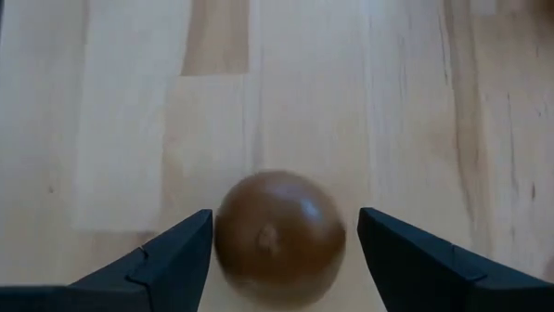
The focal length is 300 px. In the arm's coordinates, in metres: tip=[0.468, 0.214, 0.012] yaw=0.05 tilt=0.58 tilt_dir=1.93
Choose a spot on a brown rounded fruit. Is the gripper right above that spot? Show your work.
Brown rounded fruit: pixel (280, 236)
Going straight down, the gripper lands at: (291, 217)
Gap right in the image: about -0.001 m
Gap up in the image: about -0.006 m
Image right, in the arm's axes = (cos(yaw), sin(yaw)) = (cos(0.05), sin(0.05)) = (0.999, 0.050)
Image up, in the arm's axes = (-sin(yaw), cos(yaw)) = (-0.050, 0.999)
Move = gap right * image right + gap up * image up = -0.001 * (0.999, 0.050) + (-0.006) * (-0.050, 0.999) = (-0.001, -0.006) m
New position = tip + move = (0.468, 0.214) + (-0.001, -0.006) = (0.467, 0.208) m
Length of the move = sqrt((-0.001)^2 + (-0.006)^2) = 0.006 m
Lined up (within 0.02 m)? 0.006 < 0.02, so yes
